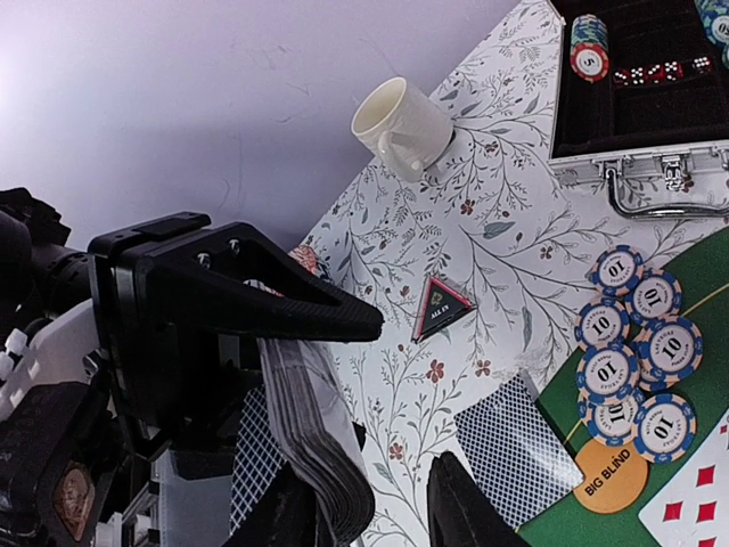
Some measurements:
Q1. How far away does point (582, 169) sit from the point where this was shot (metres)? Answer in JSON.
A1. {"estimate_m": 0.264}

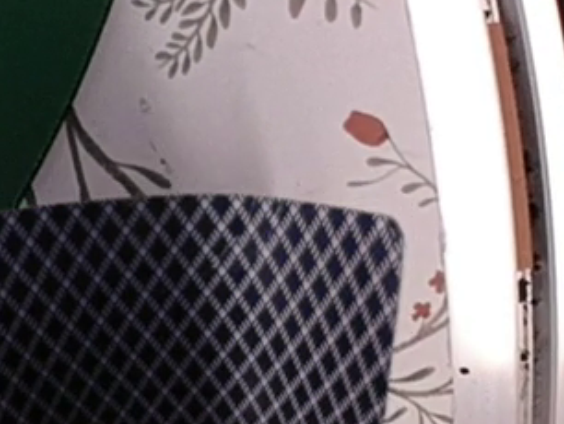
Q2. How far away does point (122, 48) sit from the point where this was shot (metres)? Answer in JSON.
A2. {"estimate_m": 0.118}

